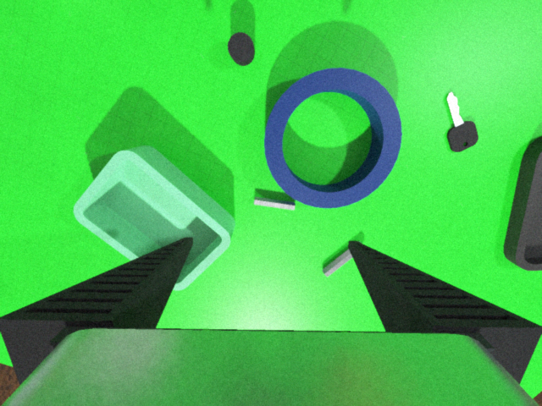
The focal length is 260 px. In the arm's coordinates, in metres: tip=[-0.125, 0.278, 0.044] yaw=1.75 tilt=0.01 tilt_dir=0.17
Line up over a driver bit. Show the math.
Driver bit: at (274, 203)
Where the gripper would land: (270, 192)
Offset right in the picture ≈ 0.005 m
Offset up in the picture ≈ -0.008 m
Picture right, in the arm's axes = (cos(yaw), sin(yaw)) = (cos(1.75), sin(1.75)) = (-0.178, 0.984)
Picture up, in the arm's axes = (-sin(yaw), cos(yaw)) = (-0.984, -0.178)
Move = offset right · picture right + offset up · picture up = 0.005 · (-0.178, 0.984) + (-0.008) · (-0.984, -0.178) = (0.007, 0.006) m
Goal = tip + move = (-0.125, 0.278) + (0.007, 0.006) = (-0.118, 0.284) m
Distance to move = √(0.007² + 0.006²) = 0.009 m
Lined up before the move (within 0.02 m)? 0.009 < 0.02, so yes
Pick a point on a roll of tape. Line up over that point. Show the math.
Roll of tape: at (378, 151)
Where the gripper would land: (270, 192)
Offset right in the picture ≈ 0.084 m
Offset up in the picture ≈ 0.041 m
Picture right, in the arm's axes = (cos(yaw), sin(yaw)) = (cos(1.75), sin(1.75)) = (-0.178, 0.984)
Picture up, in the arm's axes = (-sin(yaw), cos(yaw)) = (-0.984, -0.178)
Move = offset right · picture right + offset up · picture up = 0.084 · (-0.178, 0.984) + 0.041 · (-0.984, -0.178) = (-0.055, 0.075) m
Goal = tip + move = (-0.125, 0.278) + (-0.055, 0.075) = (-0.180, 0.353) m
Distance to move = √((-0.055)² + 0.075²) = 0.093 m
Lined up before the move (within 0.02 m)? 0.093 ≥ 0.02, so no
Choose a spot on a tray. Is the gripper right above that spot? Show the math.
Tray: at (154, 211)
Where the gripper would land: (270, 192)
Offset right in the picture ≈ -0.103 m
Offset up in the picture ≈ -0.020 m
Picture right, in the arm's axes = (cos(yaw), sin(yaw)) = (cos(1.75), sin(1.75)) = (-0.178, 0.984)
Picture up, in the arm's axes = (-sin(yaw), cos(yaw)) = (-0.984, -0.178)
Move = offset right · picture right + offset up · picture up = -0.103 · (-0.178, 0.984) + (-0.020) · (-0.984, -0.178) = (0.038, -0.098) m
Goal = tip + move = (-0.125, 0.278) + (0.038, -0.098) = (-0.087, 0.180) m
Distance to move = √(0.038² + (-0.098)²) = 0.105 m
Lined up (within 0.02 m)? 0.105 ≥ 0.02, so no
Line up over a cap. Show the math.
Cap: at (241, 48)
Where the gripper would land: (270, 192)
Offset right in the picture ≈ -0.022 m
Offset up in the picture ≈ 0.109 m
Picture right, in the arm's axes = (cos(yaw), sin(yaw)) = (cos(1.75), sin(1.75)) = (-0.178, 0.984)
Picture up, in the arm's axes = (-sin(yaw), cos(yaw)) = (-0.984, -0.178)
Move = offset right · picture right + offset up · picture up = -0.022 · (-0.178, 0.984) + 0.109 · (-0.984, -0.178) = (-0.103, -0.041) m
Goal = tip + move = (-0.125, 0.278) + (-0.103, -0.041) = (-0.228, 0.237) m
Distance to move = √((-0.103)² + (-0.041)²) = 0.111 m
Lined up before the move (within 0.02 m)? 0.111 ≥ 0.02, so no
